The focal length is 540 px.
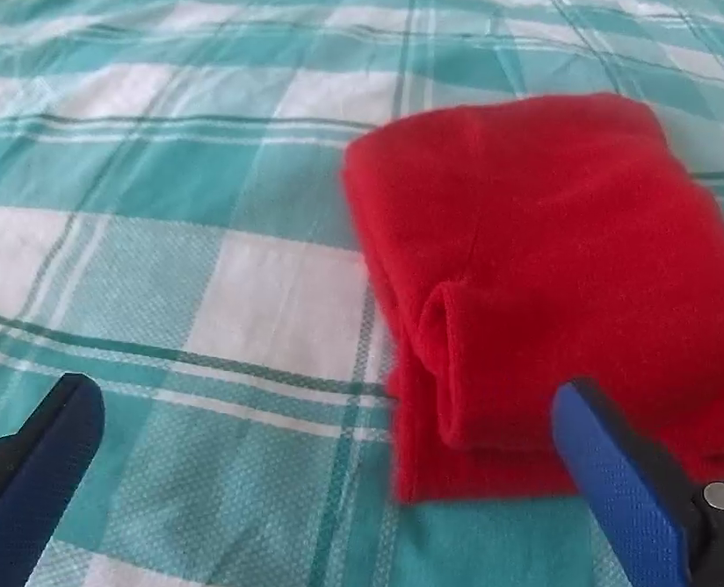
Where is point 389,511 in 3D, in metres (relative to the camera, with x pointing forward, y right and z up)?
(0.186, 0.011, -0.079)

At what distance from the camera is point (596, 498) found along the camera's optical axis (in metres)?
0.093

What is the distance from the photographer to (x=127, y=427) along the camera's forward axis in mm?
198

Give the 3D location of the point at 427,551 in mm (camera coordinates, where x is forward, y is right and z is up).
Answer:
(175, 24, -91)

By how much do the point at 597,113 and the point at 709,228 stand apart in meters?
0.119

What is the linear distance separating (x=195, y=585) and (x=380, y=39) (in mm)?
410

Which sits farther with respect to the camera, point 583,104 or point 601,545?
point 583,104

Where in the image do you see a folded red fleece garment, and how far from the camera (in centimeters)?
[561, 274], 21.8 centimeters

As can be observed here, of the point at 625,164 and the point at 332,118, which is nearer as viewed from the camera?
the point at 625,164

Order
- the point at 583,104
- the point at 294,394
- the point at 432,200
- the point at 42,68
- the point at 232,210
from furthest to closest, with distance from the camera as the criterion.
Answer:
the point at 42,68, the point at 583,104, the point at 232,210, the point at 432,200, the point at 294,394

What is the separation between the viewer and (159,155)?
1.002 ft

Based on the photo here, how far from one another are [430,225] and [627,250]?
91mm

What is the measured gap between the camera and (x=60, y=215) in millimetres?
272

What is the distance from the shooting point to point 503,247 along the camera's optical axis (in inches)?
9.23

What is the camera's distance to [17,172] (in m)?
0.296

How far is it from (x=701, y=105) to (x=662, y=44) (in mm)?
145

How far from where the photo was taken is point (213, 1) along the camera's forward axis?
499 millimetres

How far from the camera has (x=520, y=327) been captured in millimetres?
191
